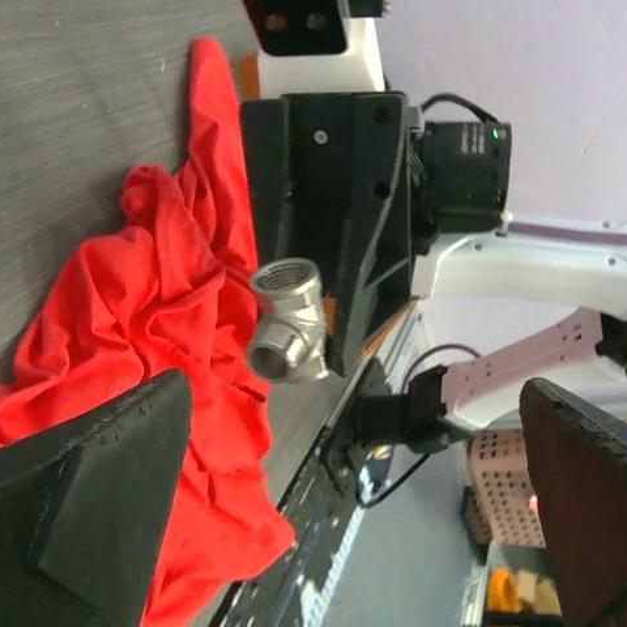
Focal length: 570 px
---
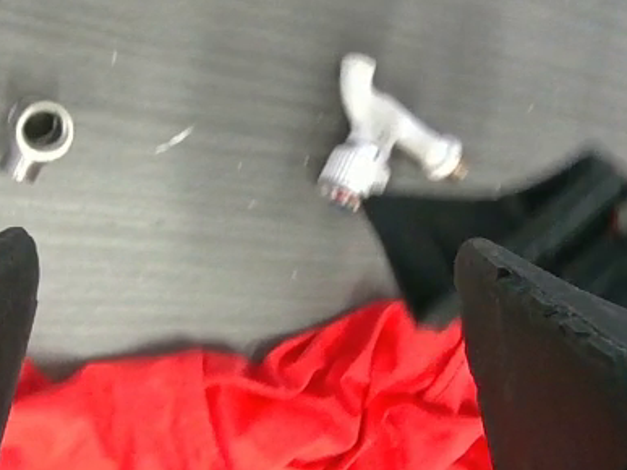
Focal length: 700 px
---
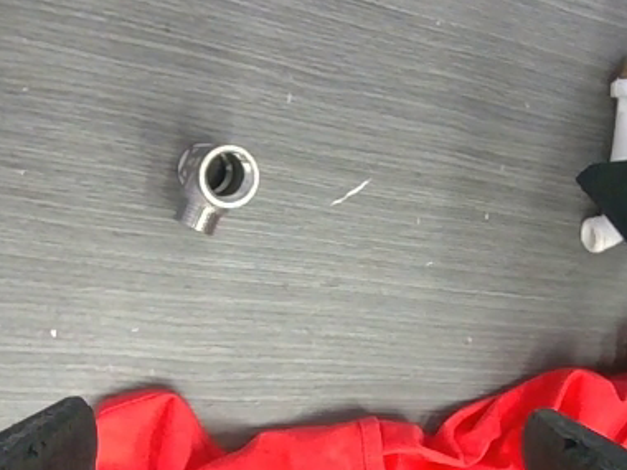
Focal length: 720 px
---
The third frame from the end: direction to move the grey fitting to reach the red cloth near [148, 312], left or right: left
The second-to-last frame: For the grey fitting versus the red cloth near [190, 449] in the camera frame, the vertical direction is up.
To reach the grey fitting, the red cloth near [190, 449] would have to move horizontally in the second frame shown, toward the left.
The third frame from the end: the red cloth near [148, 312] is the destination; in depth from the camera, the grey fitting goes farther
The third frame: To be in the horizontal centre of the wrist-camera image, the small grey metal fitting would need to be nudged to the right.
